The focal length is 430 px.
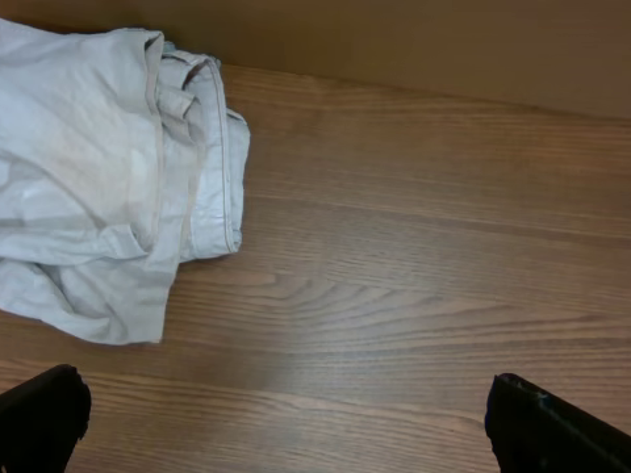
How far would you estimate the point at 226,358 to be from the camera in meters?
0.445

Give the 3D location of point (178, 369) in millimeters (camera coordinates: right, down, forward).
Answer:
(-144, 139, 435)

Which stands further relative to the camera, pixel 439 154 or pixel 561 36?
pixel 439 154

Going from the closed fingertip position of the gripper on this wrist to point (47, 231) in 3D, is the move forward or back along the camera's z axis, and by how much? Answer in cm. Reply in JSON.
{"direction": "forward", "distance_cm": 25.5}

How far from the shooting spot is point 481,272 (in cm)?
50.2

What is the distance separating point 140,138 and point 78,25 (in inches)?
7.69

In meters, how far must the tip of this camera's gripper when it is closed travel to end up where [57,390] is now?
0.046

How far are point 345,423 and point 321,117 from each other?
0.350 metres

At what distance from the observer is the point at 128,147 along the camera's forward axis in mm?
392

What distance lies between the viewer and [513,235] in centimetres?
51.8

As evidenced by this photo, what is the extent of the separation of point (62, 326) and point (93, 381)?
0.091 metres

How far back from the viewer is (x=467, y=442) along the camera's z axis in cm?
45.5

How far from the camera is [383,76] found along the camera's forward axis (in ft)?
1.721

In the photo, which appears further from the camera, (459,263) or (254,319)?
(459,263)

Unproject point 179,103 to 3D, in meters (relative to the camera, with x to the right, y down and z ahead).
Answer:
(-0.124, -0.121, 0.380)

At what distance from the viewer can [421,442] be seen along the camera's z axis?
44.9 cm

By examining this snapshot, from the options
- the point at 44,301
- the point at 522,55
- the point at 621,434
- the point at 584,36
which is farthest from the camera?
the point at 522,55

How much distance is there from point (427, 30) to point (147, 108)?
28.3 cm

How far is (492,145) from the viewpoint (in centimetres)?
54.4

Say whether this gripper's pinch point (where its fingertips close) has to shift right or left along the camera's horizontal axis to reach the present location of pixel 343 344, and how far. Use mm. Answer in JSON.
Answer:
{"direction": "right", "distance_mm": 37}

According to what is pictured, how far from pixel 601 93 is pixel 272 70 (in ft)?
1.272

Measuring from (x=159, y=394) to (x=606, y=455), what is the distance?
1.430 ft

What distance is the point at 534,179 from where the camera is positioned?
21.22 inches

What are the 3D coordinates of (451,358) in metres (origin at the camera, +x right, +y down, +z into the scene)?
(0.147, 0.133, 0.474)

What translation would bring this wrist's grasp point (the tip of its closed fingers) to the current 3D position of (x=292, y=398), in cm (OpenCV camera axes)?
(-1.7, 13.5, 34.8)

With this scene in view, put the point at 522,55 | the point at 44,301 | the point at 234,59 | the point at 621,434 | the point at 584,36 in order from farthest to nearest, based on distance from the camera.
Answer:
the point at 234,59, the point at 522,55, the point at 584,36, the point at 44,301, the point at 621,434

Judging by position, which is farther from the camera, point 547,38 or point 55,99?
point 547,38
